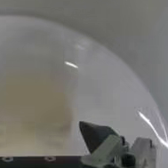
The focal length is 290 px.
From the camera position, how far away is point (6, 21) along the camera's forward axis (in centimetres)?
21.3

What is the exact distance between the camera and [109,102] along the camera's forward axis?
0.268 meters

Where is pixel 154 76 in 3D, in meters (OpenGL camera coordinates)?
(0.064, 0.008, -0.306)

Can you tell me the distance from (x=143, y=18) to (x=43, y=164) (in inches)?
7.45

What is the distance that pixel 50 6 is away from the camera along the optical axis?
25.7 cm

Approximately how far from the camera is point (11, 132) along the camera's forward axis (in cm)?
24.3

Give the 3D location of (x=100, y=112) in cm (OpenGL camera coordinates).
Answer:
(1.2, -2.4, -27.0)

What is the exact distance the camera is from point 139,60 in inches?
11.73

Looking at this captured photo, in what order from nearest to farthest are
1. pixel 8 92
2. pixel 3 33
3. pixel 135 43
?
pixel 3 33 < pixel 8 92 < pixel 135 43

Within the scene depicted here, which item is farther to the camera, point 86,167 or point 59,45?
point 59,45

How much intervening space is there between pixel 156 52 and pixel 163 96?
0.044 metres

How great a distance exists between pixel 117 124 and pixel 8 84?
0.339 ft

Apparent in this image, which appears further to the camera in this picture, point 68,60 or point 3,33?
point 68,60

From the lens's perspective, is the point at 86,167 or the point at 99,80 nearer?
the point at 86,167

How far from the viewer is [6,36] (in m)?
0.218

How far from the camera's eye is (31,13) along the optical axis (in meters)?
0.250

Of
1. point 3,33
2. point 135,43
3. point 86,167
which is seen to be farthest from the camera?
point 135,43

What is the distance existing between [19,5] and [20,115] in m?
0.094

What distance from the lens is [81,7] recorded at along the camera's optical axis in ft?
0.883

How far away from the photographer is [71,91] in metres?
0.258

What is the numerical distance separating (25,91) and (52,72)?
0.027 m

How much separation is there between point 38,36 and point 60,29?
0.018 metres

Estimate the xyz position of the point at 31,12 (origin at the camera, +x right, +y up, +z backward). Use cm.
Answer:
(-4.5, 6.3, -25.0)
